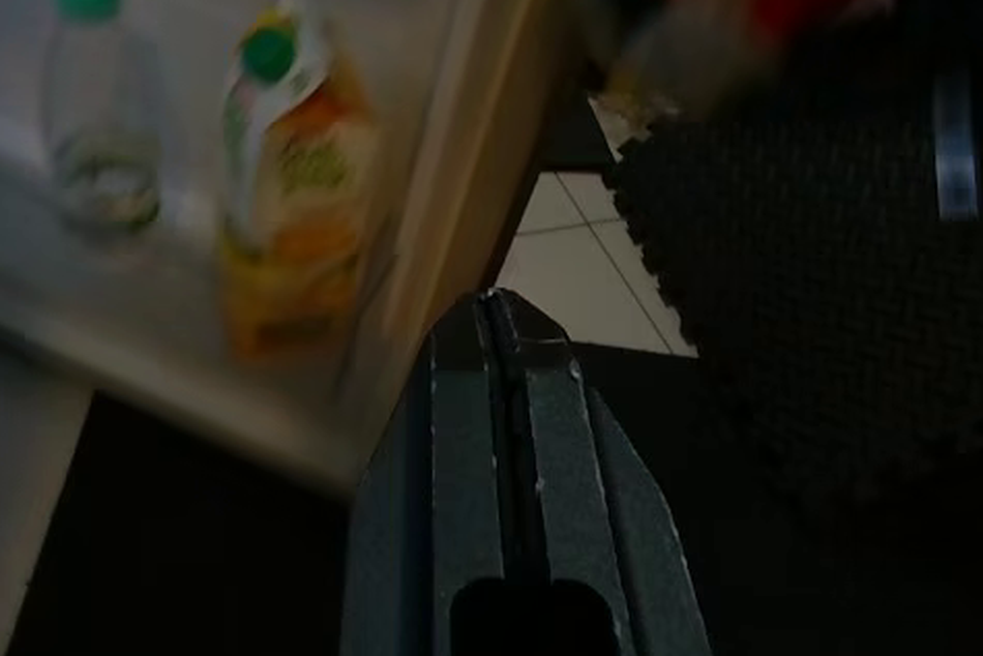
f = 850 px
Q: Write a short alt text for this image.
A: A dark gripper points down beside a blurry tabletop holding a clear bottle and an orange and yellow carton.
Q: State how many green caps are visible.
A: Two green caps
Q: Could you tell me the width of the carton seen at (294, 191)?
A: 6.7 centimetres or so.
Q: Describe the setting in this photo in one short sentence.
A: It is a dim indoor space with a pale table, a light tiled floor and dark textured matting.
